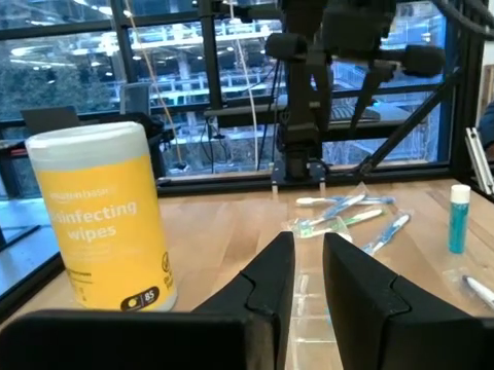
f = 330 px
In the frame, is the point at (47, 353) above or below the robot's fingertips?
Below.
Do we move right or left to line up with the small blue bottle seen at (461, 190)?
Right.
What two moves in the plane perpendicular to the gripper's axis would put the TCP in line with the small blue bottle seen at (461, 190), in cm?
23.2 centimeters right; 9.6 centimeters down.
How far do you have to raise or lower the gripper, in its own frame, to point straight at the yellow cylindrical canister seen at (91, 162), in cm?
2.4 centimeters down.
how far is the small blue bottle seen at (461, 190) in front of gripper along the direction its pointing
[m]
0.312 meters.
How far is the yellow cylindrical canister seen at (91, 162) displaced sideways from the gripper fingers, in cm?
17.6 centimeters left.
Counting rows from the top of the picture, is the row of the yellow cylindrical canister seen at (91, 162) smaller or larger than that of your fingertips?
Smaller.
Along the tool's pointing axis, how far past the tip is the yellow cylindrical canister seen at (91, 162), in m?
0.189 meters.
